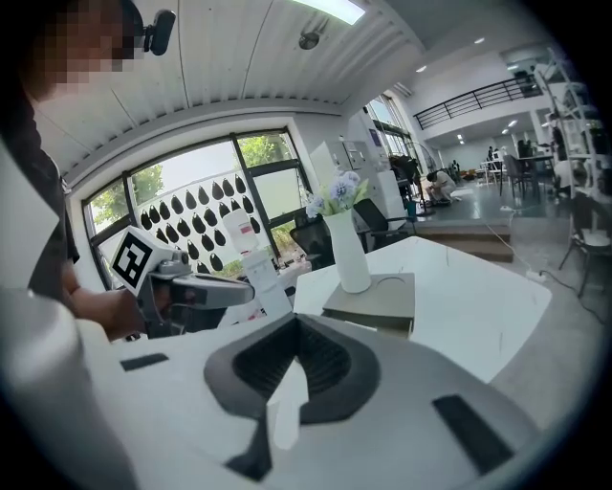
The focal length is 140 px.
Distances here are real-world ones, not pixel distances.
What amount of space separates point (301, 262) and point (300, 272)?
14.7 cm

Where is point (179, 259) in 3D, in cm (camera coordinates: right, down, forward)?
(-17.3, 2.2, 17.1)

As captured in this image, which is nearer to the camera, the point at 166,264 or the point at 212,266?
the point at 166,264

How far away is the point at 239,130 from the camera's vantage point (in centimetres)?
178.9

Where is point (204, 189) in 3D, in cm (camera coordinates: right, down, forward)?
(-134.2, -77.6, 173.8)

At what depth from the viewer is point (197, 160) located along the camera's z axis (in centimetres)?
165.6

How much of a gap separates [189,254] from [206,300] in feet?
6.853

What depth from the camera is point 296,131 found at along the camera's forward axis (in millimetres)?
1976

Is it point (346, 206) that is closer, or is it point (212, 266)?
point (346, 206)

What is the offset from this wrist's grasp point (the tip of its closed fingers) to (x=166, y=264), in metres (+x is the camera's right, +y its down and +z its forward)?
(-0.158, -0.028, 0.034)

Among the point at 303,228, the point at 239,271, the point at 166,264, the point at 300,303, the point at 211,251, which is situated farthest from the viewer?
the point at 239,271

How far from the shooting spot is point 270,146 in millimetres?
2105

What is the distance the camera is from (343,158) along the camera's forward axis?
5.844 ft

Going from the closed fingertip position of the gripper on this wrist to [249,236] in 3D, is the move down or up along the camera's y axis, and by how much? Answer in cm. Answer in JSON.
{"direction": "up", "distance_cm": 13.3}

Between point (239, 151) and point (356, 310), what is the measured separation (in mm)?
2379

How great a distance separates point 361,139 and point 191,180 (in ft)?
10.831

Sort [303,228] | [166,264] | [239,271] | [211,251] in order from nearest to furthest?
[166,264]
[303,228]
[211,251]
[239,271]

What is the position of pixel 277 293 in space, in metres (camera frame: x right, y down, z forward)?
(-0.254, 0.563, 1.599)

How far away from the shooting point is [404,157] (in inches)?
107.38

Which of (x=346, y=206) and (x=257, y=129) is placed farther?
(x=257, y=129)

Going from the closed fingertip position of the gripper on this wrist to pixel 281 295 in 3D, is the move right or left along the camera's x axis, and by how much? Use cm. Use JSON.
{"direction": "left", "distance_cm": 20.6}

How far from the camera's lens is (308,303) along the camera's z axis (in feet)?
1.705

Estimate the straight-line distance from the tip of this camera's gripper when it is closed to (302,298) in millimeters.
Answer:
499

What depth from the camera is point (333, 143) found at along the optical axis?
5.613 feet

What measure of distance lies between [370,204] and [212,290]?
1.864 meters

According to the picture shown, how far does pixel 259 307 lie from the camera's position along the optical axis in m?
1.616

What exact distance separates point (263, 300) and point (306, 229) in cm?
93.8
